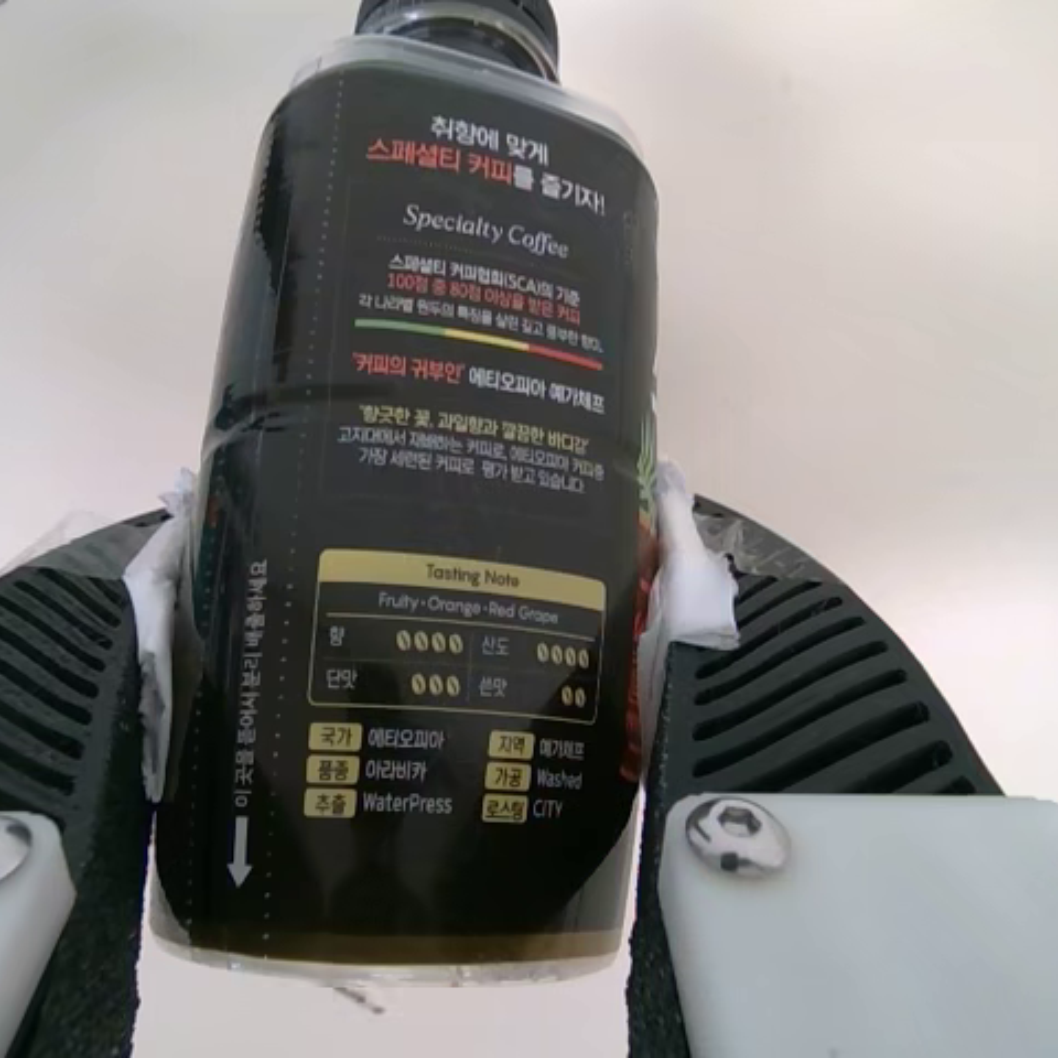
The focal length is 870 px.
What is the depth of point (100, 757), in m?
0.076
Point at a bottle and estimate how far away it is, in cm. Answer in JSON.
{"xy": [402, 776], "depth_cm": 8.6}
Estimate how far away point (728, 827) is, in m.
0.064
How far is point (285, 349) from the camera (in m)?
0.095
